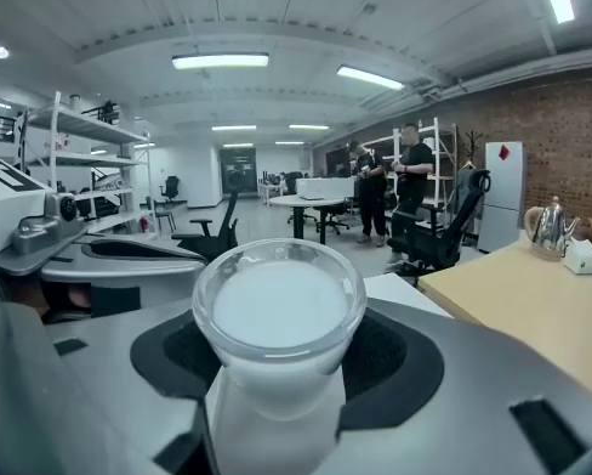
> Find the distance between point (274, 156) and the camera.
544.0 cm
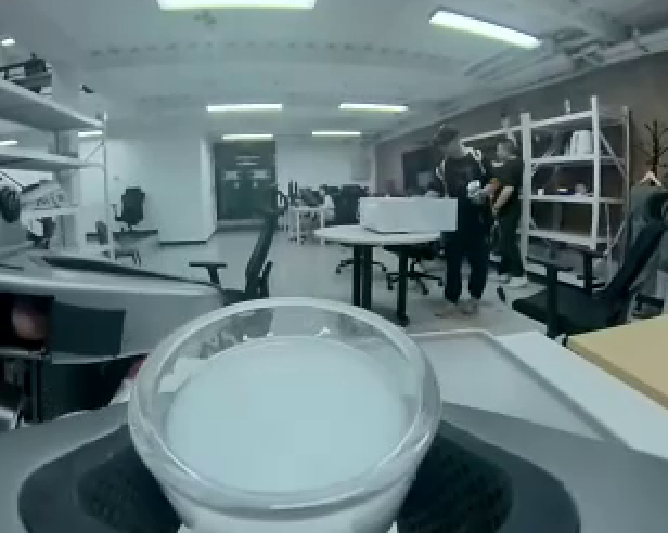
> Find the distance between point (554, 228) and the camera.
365.0 cm
